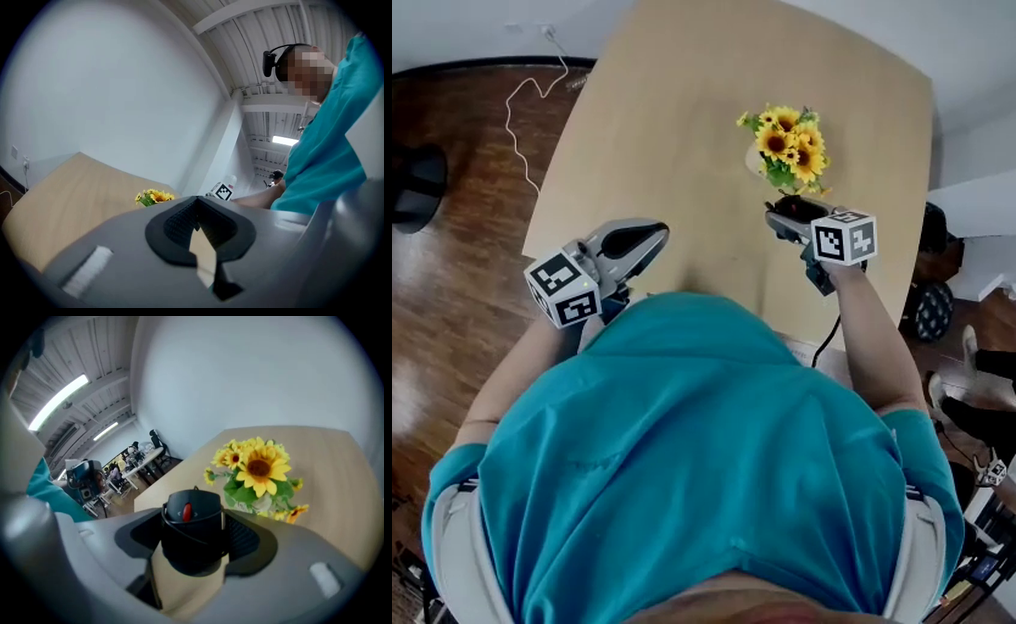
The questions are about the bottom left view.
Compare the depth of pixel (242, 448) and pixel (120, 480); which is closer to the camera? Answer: Pixel (242, 448)
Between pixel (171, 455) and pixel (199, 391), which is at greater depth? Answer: Pixel (171, 455)
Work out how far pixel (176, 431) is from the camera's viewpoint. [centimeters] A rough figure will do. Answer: 169 cm
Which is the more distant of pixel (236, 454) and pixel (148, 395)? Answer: Pixel (148, 395)
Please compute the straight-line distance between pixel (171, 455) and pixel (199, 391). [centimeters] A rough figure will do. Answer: 250 cm
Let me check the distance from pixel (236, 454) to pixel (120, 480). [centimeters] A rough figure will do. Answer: 484 cm
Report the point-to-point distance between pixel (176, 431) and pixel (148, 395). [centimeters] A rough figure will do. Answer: 107 cm
